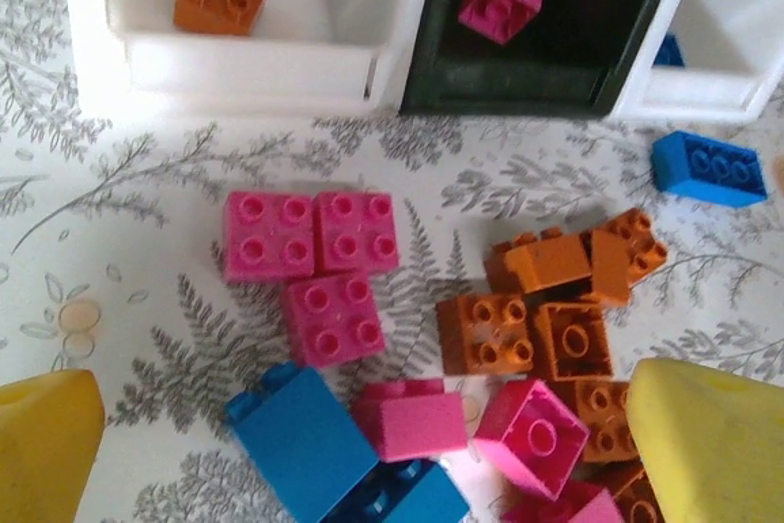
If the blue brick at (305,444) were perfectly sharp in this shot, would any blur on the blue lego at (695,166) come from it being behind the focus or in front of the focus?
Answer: Behind the focus.
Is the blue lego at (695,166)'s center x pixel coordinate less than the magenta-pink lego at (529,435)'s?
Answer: No.
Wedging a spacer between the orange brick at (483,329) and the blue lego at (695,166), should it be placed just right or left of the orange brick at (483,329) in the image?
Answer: Right.
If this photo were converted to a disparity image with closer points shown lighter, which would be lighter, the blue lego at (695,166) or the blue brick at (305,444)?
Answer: The blue brick.
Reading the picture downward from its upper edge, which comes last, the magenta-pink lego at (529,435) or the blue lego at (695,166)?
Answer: The magenta-pink lego.
